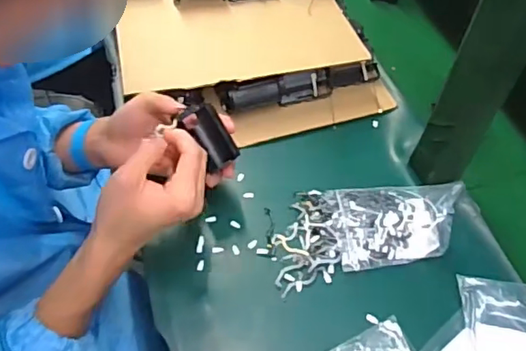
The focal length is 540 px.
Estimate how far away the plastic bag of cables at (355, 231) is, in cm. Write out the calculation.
Edges: (270, 241), (463, 193)
Actual span ≈ 20.9 cm
Apparent span = √((463 - 270)² + (241 - 193)²) = 199 px
Depth = focal length × actual span / apparent span = 540 × 20.9 / 199 = 56.7 cm
